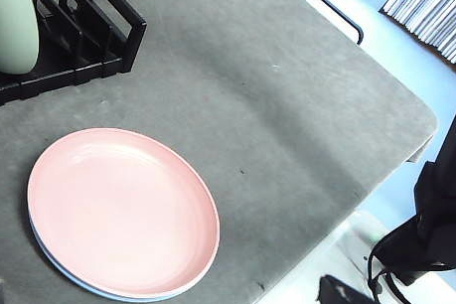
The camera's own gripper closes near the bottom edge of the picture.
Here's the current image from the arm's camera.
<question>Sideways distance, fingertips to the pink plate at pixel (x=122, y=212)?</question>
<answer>Left: 4 centimetres</answer>
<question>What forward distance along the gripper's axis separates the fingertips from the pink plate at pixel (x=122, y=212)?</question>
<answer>33 centimetres</answer>
